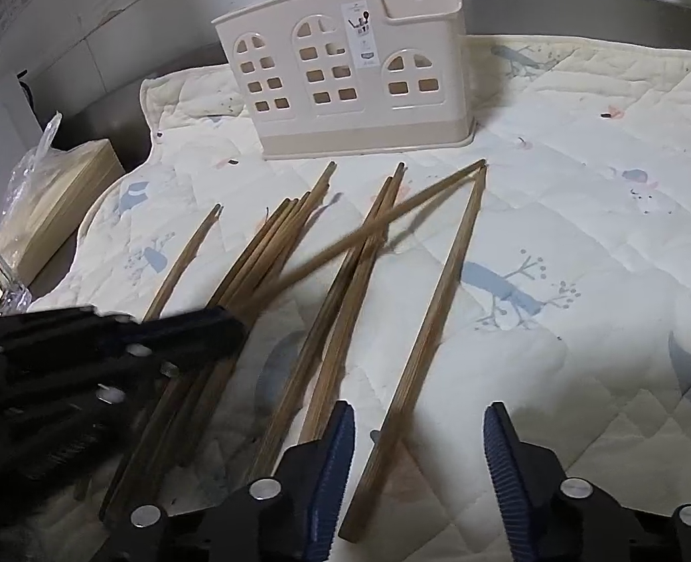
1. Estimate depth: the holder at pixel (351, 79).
Roughly 283 mm from the viewpoint.
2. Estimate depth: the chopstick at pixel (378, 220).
Roughly 247 mm from the viewpoint.
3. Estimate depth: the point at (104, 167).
Roughly 498 mm from the viewpoint.
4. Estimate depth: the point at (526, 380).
Roughly 150 mm from the viewpoint.
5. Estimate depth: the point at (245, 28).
Roughly 276 mm from the viewpoint.
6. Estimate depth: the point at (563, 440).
Roughly 127 mm from the viewpoint.
